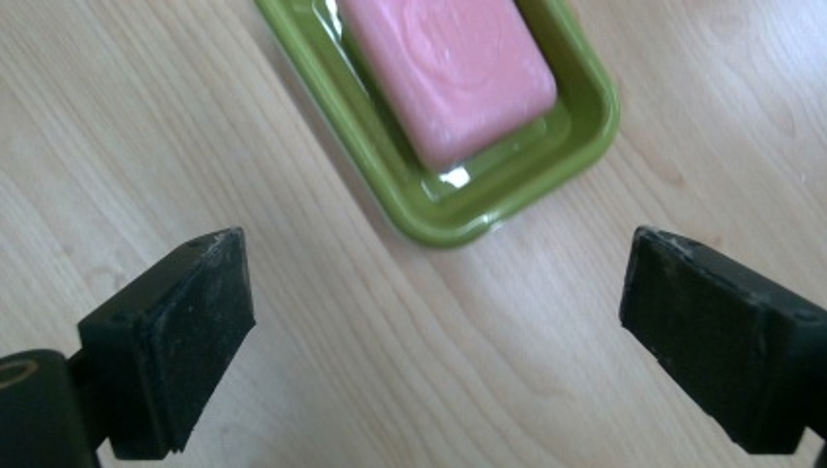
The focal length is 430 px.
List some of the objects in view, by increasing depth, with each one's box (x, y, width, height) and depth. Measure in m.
1. pink soap bar: [337, 0, 219, 170], 0.139 m
2. green soap dish: [257, 0, 363, 248], 0.158 m

